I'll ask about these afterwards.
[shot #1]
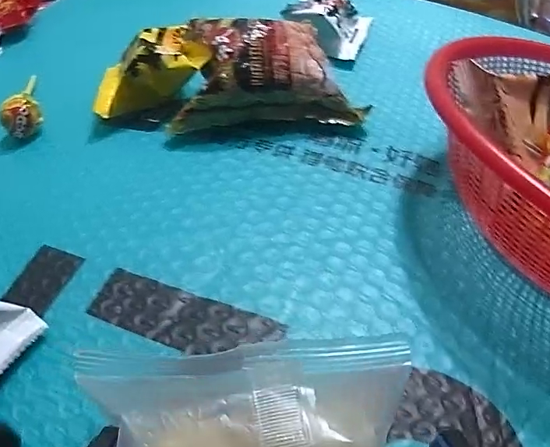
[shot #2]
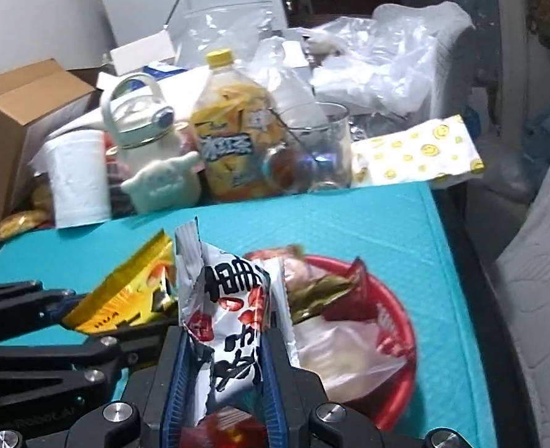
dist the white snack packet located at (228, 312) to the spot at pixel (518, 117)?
about 206.8 cm

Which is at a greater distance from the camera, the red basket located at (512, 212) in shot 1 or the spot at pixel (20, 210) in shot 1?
the spot at pixel (20, 210) in shot 1

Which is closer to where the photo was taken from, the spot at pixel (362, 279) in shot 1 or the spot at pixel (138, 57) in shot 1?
the spot at pixel (362, 279) in shot 1

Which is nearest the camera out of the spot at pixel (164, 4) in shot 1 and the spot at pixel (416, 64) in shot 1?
the spot at pixel (416, 64) in shot 1

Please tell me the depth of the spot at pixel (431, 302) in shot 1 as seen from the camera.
about 16.7 cm

